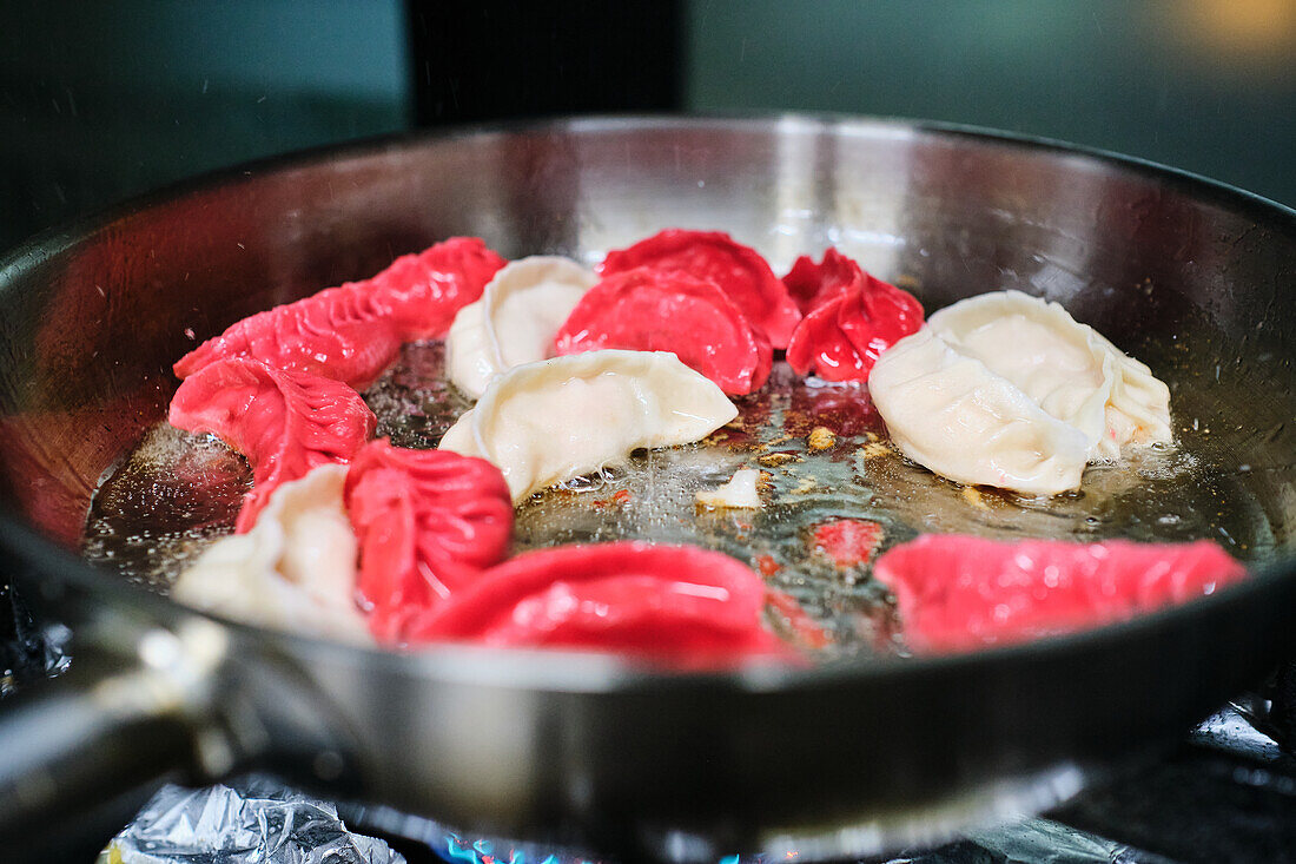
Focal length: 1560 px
[request] Work out how far the red dumpling near [616, 605] is from the camera's viewpoint. Measure in centimeters. A rough figure will do. Just the number.
[reply] 33
[request] Find which of the surface at [686, 696] and the surface at [157, 508] lies farther from the camera.
[reply] surface at [157, 508]
[request] Q: distance between the surface at [745, 456] and the red dumpling near [616, 605], in centimeters? A rough figure will do. Just the number.
[reply] 13
[request] Where along the depth axis is the surface at [745, 456], counting from the camera, in centimeters? A rough figure will do. Just the number.
[reply] 45
[request] Guess how far the surface at [960, 510] is from the lens. Measure in centimeters. A rough figure will do. Just the number.
[reply] 42
[request] Could you work out the distance between the surface at [157, 508] and the surface at [960, 510], in centimeters? A rough figure will do. Just the number.
[reply] 22
